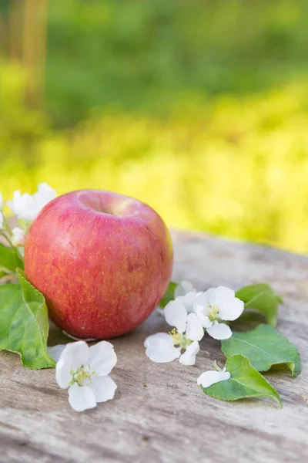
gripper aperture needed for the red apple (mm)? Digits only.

75

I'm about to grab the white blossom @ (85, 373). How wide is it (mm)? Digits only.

32

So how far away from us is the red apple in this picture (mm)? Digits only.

454

